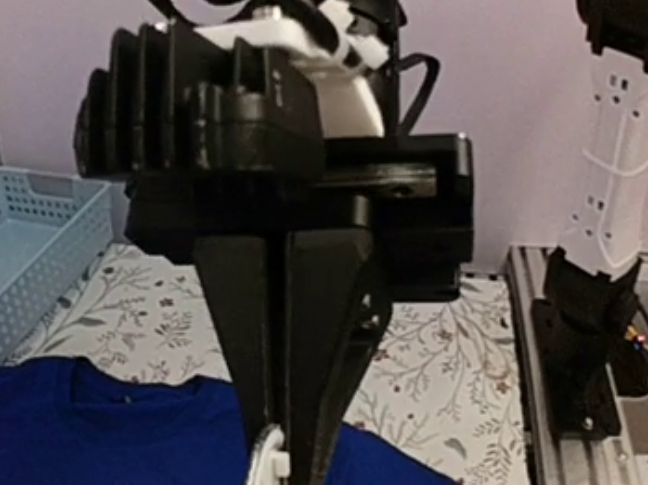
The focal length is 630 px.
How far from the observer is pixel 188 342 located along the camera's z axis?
0.652 meters

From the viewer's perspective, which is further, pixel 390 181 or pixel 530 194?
pixel 530 194

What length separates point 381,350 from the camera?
0.646 metres

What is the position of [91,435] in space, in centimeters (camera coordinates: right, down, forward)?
(-20.8, 17.8, 53.1)

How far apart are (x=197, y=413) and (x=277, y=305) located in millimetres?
422

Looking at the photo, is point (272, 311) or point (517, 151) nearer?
point (272, 311)

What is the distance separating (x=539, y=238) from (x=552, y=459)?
1.100 ft

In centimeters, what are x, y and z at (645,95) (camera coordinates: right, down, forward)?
(23.3, -10.2, 40.9)

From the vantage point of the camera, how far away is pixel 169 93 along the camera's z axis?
0.310 feet

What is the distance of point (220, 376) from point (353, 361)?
1.501ft

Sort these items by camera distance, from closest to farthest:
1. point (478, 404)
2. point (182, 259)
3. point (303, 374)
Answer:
point (303, 374) < point (182, 259) < point (478, 404)

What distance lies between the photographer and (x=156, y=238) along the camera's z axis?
17.9 centimetres

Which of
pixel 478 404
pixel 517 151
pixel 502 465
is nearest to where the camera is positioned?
pixel 502 465

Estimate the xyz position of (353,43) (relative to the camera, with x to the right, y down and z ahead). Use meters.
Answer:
(0.010, -0.063, 0.193)

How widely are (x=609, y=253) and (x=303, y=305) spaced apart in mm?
409

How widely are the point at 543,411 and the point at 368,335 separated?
1.462 feet

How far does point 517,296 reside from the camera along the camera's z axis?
72.2 cm

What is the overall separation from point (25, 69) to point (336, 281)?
2.467 ft

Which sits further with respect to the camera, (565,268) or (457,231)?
(565,268)

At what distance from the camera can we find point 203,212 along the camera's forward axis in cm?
17.6

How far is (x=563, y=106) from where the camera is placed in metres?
0.683

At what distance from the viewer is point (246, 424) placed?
16.6 centimetres

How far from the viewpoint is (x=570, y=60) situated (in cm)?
65.1
